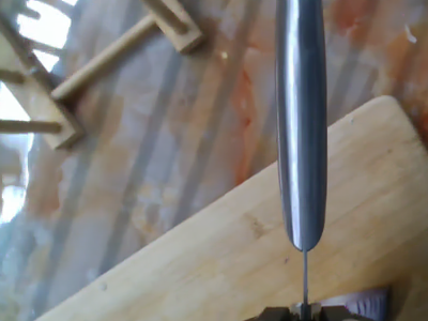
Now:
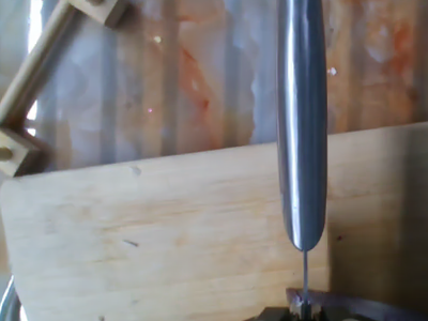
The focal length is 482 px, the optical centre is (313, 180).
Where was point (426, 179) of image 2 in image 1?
[411, 243]
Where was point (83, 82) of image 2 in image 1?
[148, 70]
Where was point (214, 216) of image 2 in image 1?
[228, 220]
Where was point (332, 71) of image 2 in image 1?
[362, 128]
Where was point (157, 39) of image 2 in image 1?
[224, 54]
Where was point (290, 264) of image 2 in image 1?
[279, 278]
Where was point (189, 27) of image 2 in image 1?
[255, 53]
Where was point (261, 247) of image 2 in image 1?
[259, 257]
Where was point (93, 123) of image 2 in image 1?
[146, 107]
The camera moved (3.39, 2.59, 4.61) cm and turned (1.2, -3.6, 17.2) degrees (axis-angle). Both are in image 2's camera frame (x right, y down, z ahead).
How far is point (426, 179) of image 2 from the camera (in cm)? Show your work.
Same point in image 1: (411, 243)
Lens distortion: small
Without the rotation = (411, 243) rotated by (-1.2, 3.6, -17.2) degrees = (459, 217)
Shift in y = 217 - 179 = 38 px
Pixels from centre = 217 - 180 = 37 px
Depth = (focal length × move down - pixels from centre × move ahead) / shift = (482 × 2.59 - 37 × 4.61) / 38 = (1248.38 - 170.57) / 38 = 1077.81 / 38 = 28.4 cm
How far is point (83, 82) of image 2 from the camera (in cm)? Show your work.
Same point in image 1: (148, 70)
Lens distortion: small
Without the rotation = (148, 70) rotated by (-1.2, 3.6, -17.2) degrees = (158, 130)
Shift in x = 158 - 83 = 75 px
Pixels from centre = 158 - 313 = -155 px
Depth = (focal length × move right - pixels from centre × move ahead) / shift = (482 × 3.39 - (-155) × 4.61) / 75 = (1633.98 - (-714.55)) / 75 = 2348.53 / 75 = 31.3 cm
